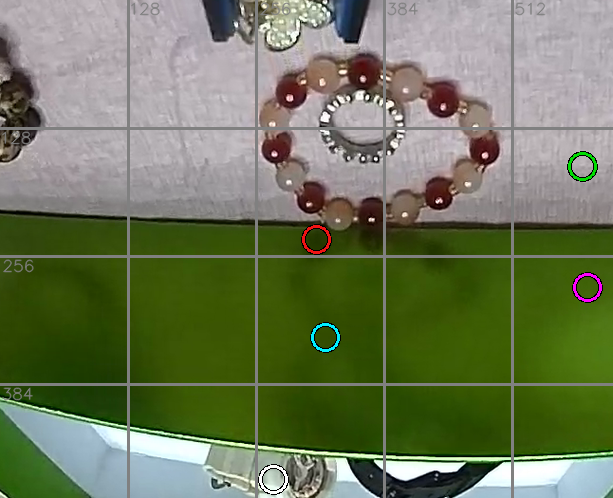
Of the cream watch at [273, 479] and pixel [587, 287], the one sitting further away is the cream watch at [273, 479].
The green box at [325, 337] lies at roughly 14 centimetres from the camera.
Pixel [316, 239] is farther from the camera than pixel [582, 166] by 2 centimetres.
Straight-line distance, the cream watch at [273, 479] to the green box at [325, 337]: 13 centimetres.
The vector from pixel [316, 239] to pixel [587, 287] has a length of 8 centimetres.
